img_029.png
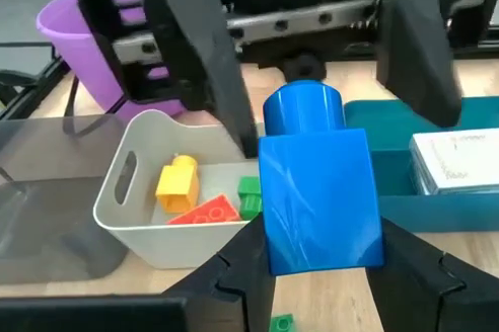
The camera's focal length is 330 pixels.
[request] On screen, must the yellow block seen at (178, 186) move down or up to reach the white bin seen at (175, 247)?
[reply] down
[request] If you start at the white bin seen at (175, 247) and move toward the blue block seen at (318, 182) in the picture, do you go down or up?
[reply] up
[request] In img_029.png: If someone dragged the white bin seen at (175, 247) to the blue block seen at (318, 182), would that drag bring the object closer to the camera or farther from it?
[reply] closer
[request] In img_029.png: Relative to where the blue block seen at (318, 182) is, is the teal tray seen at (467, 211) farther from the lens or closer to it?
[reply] farther
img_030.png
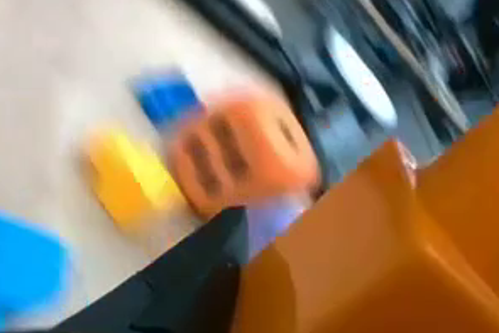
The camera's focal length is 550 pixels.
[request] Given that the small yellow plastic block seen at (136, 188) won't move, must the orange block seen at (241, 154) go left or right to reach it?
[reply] left
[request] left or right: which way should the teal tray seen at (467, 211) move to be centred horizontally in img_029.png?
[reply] left
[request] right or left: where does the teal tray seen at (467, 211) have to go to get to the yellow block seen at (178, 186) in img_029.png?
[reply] left
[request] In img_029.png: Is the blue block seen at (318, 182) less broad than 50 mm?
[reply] yep
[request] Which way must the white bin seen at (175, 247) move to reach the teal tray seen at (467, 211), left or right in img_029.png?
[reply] right
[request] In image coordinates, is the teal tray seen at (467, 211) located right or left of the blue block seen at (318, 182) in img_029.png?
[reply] right
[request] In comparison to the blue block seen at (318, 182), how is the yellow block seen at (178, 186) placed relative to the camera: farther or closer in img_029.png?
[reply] farther
